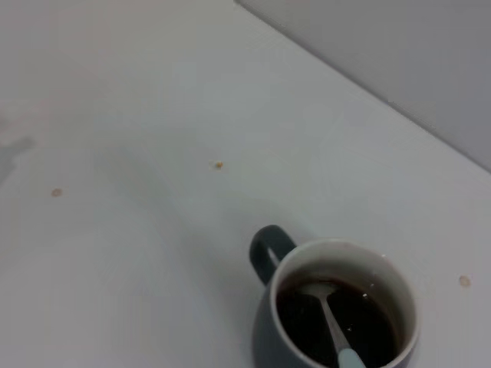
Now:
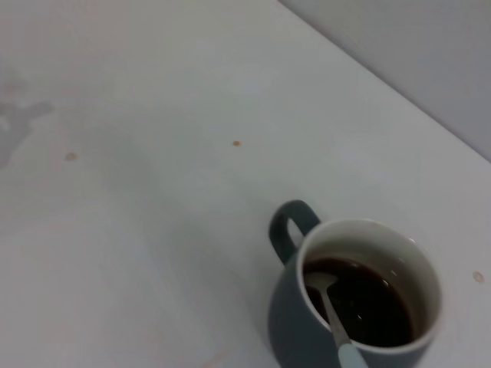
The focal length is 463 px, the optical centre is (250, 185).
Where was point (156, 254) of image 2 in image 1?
[142, 284]
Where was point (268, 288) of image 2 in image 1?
[253, 310]
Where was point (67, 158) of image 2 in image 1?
[52, 194]
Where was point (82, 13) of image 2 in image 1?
[62, 47]
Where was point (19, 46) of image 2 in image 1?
[2, 86]
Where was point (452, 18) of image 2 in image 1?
[420, 25]
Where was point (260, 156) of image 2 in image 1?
[241, 176]
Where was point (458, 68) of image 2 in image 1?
[431, 73]
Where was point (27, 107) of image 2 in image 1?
[12, 147]
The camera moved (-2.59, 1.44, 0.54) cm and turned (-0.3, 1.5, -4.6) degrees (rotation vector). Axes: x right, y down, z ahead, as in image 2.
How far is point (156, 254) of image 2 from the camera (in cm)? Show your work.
In image 1: (142, 284)
Lens distortion: small
With the camera's turn undone = (142, 284) rotated by (0.3, -1.5, 4.6) degrees = (122, 273)
Disparity in x = 122 - 156 = -34 px
Pixels from centre = 122 - 250 = -128 px
Depth = (focal length * move right - pixels from centre * move ahead) / disparity = (463 * (-2.59) - (-128) * 0.54) / (-34) = (-1199.17 - (-69.12)) / (-34) = -1130.05 / (-34) = 33.2 cm
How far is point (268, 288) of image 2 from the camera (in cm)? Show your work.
In image 1: (253, 310)
Lens distortion: small
With the camera's turn undone = (253, 310) rotated by (0.3, -1.5, 4.6) degrees = (231, 307)
Disparity in x = 231 - 268 = -37 px
Pixels from centre = 231 - 250 = -19 px
Depth = (focal length * move right - pixels from centre * move ahead) / disparity = (463 * (-2.59) - (-19) * 0.54) / (-37) = (-1199.17 - (-10.26)) / (-37) = -1188.91 / (-37) = 32.1 cm
